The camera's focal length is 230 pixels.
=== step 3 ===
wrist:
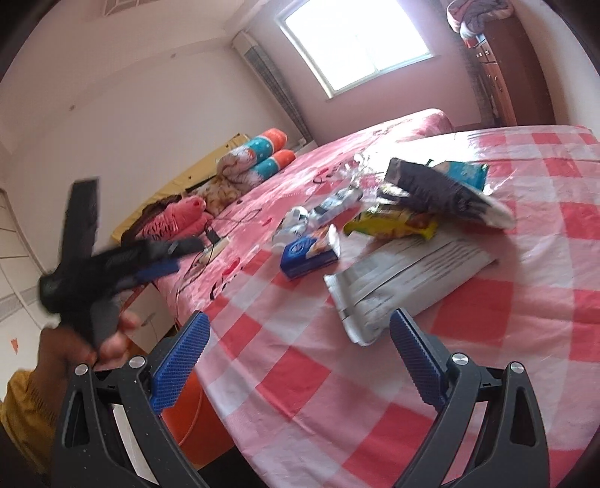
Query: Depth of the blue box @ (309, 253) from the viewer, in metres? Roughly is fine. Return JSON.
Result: {"answer_m": 0.27}
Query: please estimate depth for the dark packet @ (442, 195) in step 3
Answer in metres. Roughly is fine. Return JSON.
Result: {"answer_m": 0.17}
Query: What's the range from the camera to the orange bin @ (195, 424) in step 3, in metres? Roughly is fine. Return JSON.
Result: {"answer_m": 0.25}
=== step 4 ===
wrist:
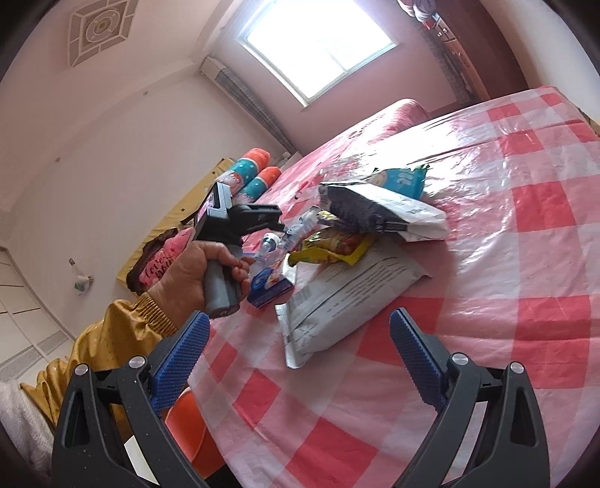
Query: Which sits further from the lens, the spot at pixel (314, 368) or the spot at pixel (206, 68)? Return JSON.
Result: {"answer": "spot at pixel (206, 68)"}
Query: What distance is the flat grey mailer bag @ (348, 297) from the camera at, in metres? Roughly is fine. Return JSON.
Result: {"answer_m": 0.18}
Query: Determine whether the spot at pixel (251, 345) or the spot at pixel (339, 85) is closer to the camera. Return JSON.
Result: {"answer": "spot at pixel (251, 345)"}
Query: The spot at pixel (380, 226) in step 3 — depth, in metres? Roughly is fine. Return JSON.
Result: {"answer_m": 0.22}
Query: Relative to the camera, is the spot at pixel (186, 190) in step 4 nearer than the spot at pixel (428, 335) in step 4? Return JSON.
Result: {"answer": false}
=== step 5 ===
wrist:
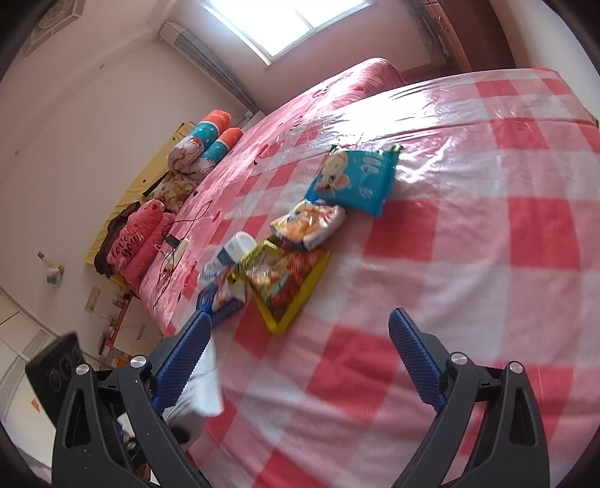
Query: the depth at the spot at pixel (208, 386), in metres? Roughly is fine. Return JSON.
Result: {"answer_m": 0.12}
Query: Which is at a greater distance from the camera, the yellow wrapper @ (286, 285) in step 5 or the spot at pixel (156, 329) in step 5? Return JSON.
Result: {"answer": "spot at pixel (156, 329) in step 5"}
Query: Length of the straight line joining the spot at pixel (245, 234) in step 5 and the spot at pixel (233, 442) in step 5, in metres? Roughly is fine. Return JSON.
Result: {"answer_m": 0.23}
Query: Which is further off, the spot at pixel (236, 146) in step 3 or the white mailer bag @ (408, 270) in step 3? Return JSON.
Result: {"answer": "spot at pixel (236, 146) in step 3"}
